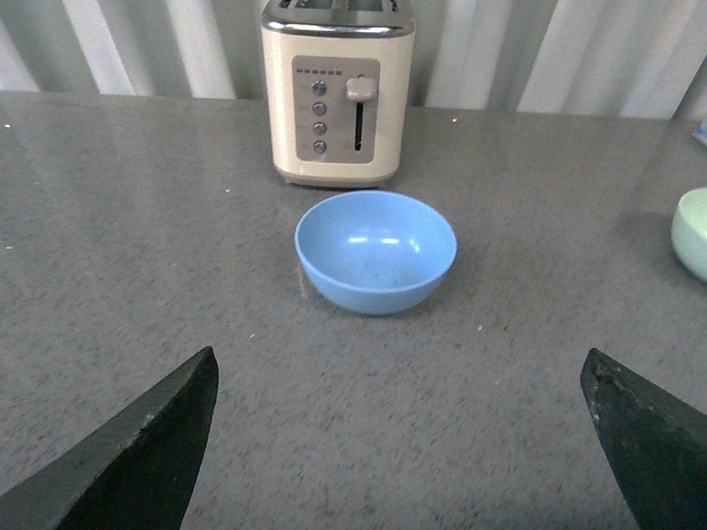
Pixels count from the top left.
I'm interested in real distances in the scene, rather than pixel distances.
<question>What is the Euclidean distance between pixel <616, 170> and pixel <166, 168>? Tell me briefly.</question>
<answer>About 610 millimeters.</answer>
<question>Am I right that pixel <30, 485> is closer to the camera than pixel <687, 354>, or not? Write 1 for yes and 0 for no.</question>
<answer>1</answer>
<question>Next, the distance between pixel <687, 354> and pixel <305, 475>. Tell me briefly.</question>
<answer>321 millimeters or so.</answer>
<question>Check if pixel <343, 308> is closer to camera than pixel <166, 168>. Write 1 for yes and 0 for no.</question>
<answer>1</answer>
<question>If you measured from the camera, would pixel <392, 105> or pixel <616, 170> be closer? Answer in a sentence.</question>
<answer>I'd say pixel <392, 105>.</answer>
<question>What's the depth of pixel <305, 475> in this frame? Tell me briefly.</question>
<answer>Somewhere near 271 millimeters.</answer>
